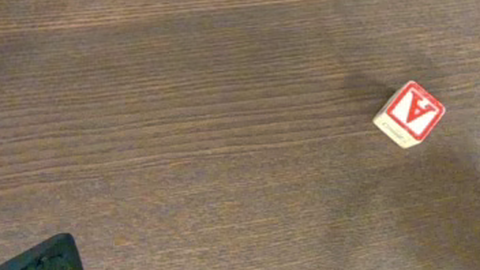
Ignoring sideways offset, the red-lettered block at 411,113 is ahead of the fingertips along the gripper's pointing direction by 7.0 inches.
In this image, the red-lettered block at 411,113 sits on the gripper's right.
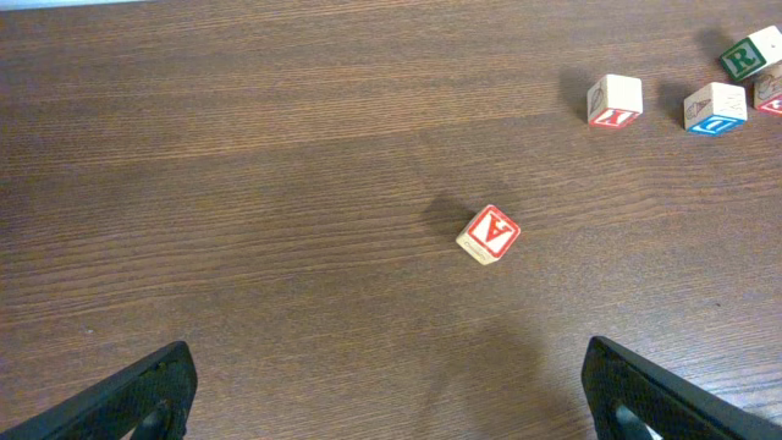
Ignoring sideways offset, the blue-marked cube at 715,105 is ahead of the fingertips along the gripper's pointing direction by 10.4 inches.
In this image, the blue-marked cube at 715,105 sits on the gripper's right.
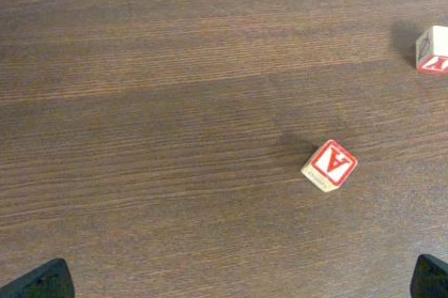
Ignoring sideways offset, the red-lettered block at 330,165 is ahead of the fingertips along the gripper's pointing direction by 7.0 inches.
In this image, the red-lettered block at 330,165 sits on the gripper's right.
